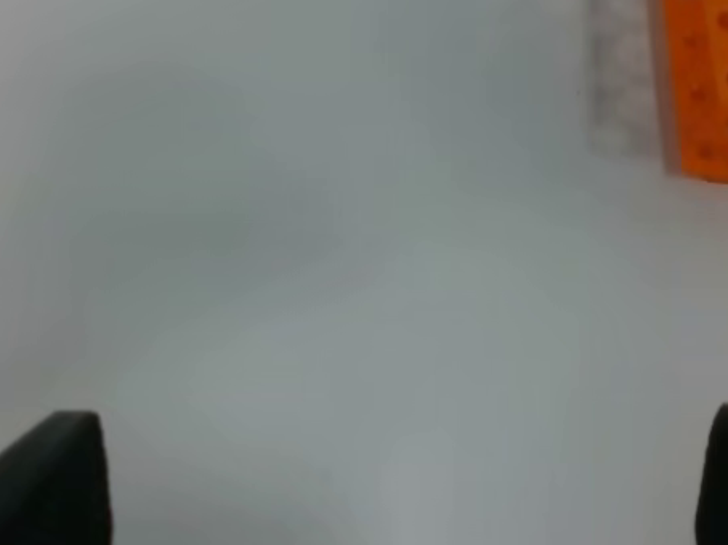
depth of point (592, 101)
I need it in inches. Digits only.
19.2
What's the 3D distance point (307, 528) to point (162, 345)? I need it in inches. Digits only.
3.8
depth check: point (534, 460) vs point (233, 52), which is farther
point (233, 52)
